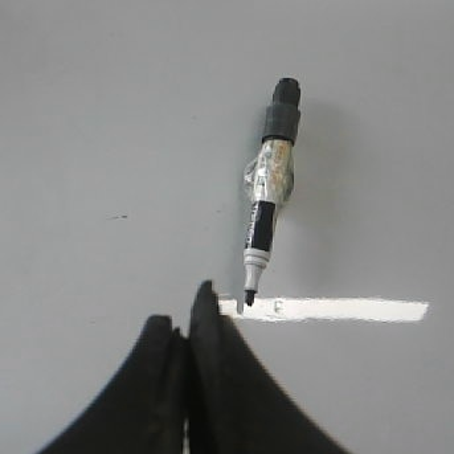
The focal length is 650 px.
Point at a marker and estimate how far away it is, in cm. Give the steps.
Position in the image: (268, 187)
Opposite edges: (245, 190), (290, 194)
Size in pixels = √((290 − 245)² + (194 − 190)²) = 45 px
Physical size ≈ 2.6 cm
Distance from the camera = focal length × physical size ÷ size in pixels = 650 × 2.6 ÷ 45 = 37.6 cm
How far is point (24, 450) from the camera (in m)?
0.355
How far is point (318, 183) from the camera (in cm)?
39.5
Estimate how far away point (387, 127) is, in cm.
40.6
